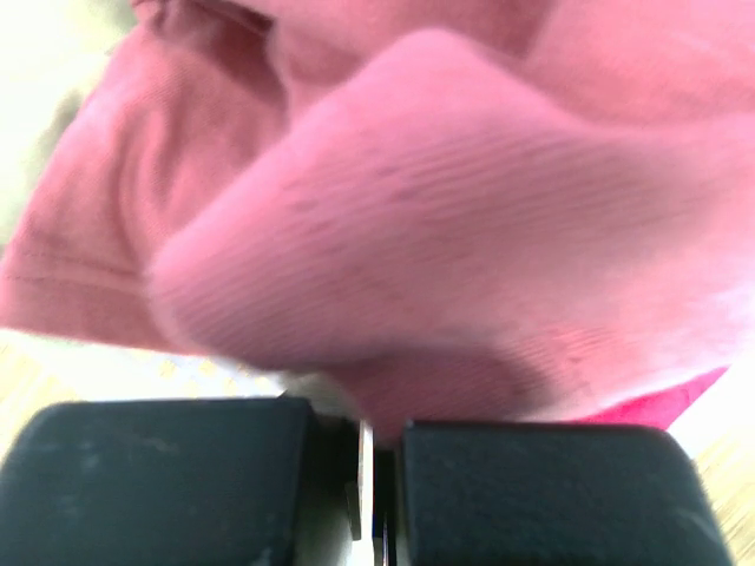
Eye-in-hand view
Operator: Camera view: the salmon-red t-shirt at 472,212 left or right of the gripper?
Robot: Right
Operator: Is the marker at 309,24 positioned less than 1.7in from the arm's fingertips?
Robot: I don't see a marker.
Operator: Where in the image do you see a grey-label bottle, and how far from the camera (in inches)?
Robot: This photo doesn't show any grey-label bottle.
